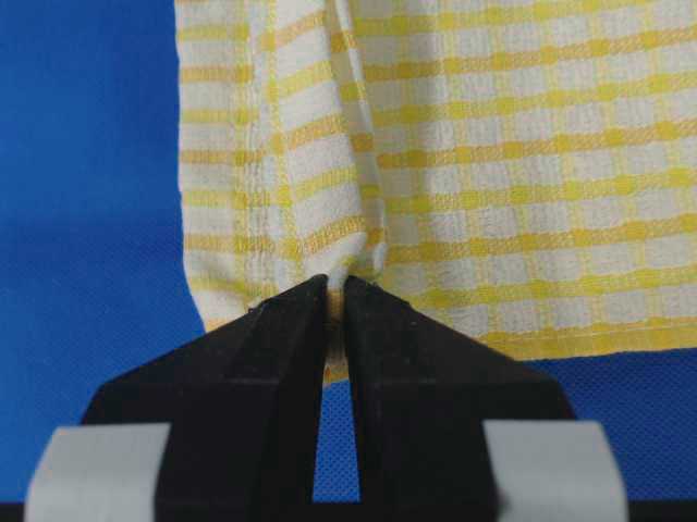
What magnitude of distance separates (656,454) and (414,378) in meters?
0.133

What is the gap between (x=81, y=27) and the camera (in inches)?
9.36

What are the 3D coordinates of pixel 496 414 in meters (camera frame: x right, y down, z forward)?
(0.017, 0.016, 0.081)

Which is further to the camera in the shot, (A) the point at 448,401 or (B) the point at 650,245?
(B) the point at 650,245

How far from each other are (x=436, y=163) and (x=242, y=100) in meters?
0.059

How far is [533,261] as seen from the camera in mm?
196

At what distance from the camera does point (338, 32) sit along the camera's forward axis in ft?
0.659

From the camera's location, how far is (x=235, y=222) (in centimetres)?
19.9

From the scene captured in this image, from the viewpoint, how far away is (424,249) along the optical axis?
0.649 ft

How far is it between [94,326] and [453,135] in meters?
0.126

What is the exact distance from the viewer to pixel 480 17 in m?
0.206

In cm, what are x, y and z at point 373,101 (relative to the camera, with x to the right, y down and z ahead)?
(0.8, -4.9, 20.5)

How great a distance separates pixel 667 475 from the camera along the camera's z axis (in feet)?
0.626

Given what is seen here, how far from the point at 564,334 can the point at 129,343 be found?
5.15 inches

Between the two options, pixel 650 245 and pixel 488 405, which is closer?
pixel 488 405

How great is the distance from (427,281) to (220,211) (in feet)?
0.201

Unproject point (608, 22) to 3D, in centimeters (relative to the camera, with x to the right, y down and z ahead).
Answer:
(7.5, -7.1, 20.1)

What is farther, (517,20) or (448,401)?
(517,20)

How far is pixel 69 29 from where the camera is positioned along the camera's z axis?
238mm

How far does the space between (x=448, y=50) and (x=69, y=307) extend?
0.142 meters

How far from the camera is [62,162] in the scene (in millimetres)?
233
